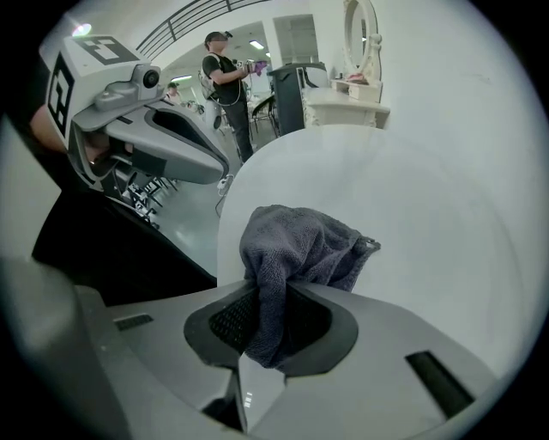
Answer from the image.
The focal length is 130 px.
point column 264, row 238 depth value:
4 inches
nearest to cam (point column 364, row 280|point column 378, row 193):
Point column 364, row 280
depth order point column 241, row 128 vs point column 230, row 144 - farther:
Point column 230, row 144
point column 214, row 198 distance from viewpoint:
57 inches
